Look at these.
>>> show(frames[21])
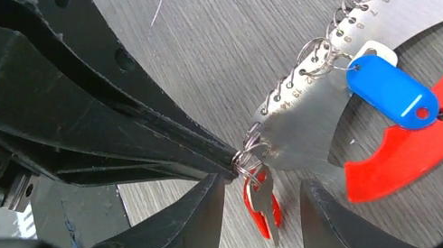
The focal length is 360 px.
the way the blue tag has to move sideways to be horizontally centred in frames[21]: left.
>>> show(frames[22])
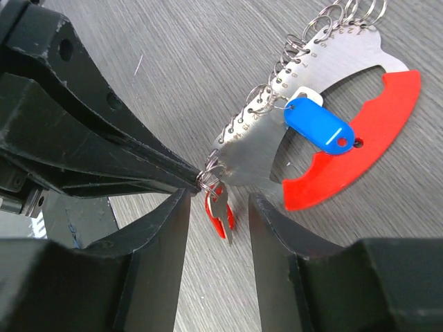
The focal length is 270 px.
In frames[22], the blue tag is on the right.
